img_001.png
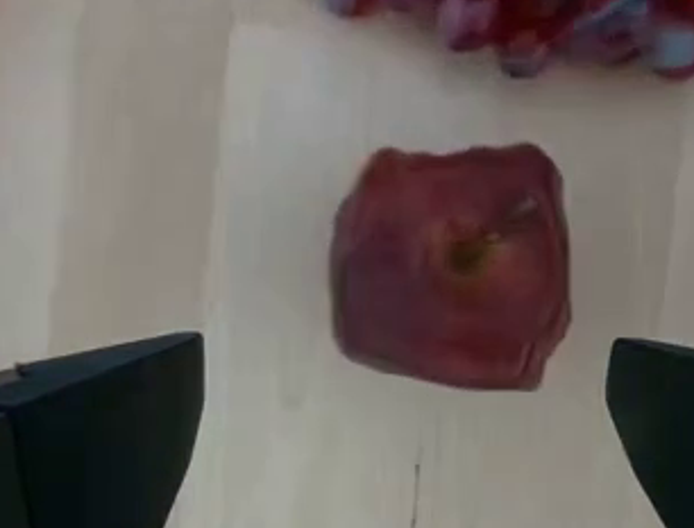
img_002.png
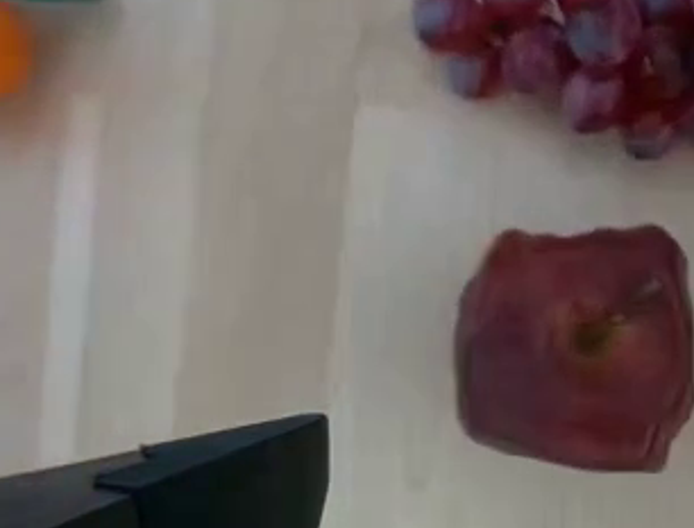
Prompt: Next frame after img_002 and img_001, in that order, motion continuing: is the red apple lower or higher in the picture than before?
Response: higher

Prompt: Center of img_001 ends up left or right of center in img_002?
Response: right

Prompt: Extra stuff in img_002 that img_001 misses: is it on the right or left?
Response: left

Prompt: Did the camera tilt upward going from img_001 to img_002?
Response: yes

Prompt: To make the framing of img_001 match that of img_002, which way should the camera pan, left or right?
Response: left

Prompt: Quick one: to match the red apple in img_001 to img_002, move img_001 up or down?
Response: down

